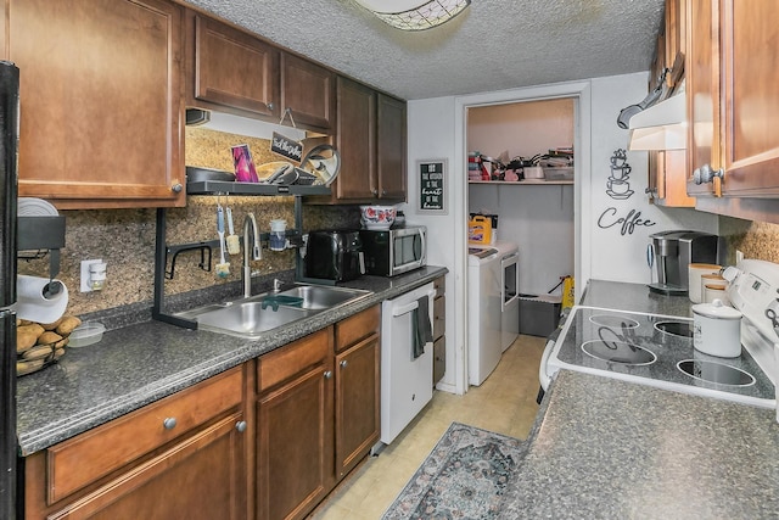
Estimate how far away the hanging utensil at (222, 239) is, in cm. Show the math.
Opposite edges: (222, 205), (221, 278)
True size ~ 31.4 cm
Size in pixels = sqrt((222 - 221)**2 + (278 - 205)**2) = 73 px
Focal length ~ 440 px
Depth = focal length * true size / size in pixels = 440 * 31.4 / 73 = 189.3 cm
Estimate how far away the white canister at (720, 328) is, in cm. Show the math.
Opposite edges: (716, 299), (716, 357)
True size ~ 17.9 cm
Size in pixels = 357 - 299 = 58 px
Depth = focal length * true size / size in pixels = 440 * 17.9 / 58 = 135.8 cm
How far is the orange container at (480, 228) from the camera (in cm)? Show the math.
Opposite edges: (480, 214), (480, 244)
True size ~ 27.0 cm
Size in pixels = 244 - 214 = 30 px
Depth = focal length * true size / size in pixels = 440 * 27.0 / 30 = 396.0 cm
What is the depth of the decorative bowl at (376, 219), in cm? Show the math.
Opposite edges: (360, 217), (396, 217)
True size ~ 23.2 cm
Size in pixels = 396 - 360 = 36 px
Depth = focal length * true size / size in pixels = 440 * 23.2 / 36 = 283.6 cm
